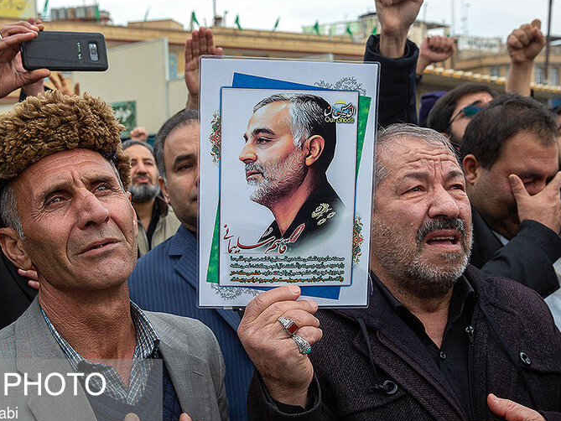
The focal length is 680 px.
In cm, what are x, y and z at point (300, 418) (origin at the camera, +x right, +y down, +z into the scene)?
(5, 49, 159)

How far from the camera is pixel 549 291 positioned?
2469mm

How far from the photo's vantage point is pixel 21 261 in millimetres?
1857

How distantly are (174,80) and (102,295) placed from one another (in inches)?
676

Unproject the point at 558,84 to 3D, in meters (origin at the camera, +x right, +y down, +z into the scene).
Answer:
(23.97, -10.85, 58.64)

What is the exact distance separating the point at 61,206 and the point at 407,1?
5.70ft

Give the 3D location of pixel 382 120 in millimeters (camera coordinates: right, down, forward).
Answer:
(455, -400, 3032)

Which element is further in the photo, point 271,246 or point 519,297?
point 519,297

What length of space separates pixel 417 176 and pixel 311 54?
28903mm

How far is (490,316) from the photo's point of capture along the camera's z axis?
2035mm

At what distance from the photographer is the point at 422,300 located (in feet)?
6.82

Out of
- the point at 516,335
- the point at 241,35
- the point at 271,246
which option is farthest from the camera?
the point at 241,35

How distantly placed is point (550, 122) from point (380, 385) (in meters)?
1.68

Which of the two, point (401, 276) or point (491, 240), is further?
point (491, 240)

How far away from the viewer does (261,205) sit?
5.44ft

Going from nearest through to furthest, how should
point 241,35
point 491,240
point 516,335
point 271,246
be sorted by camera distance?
point 271,246
point 516,335
point 491,240
point 241,35

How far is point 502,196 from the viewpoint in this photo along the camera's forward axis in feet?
9.58

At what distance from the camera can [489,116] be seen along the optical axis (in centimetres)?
300

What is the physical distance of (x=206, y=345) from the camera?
1994mm

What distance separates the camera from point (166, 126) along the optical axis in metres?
3.19

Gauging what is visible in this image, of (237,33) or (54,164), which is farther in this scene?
(237,33)

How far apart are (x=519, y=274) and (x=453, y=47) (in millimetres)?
1974

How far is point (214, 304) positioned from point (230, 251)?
14 cm
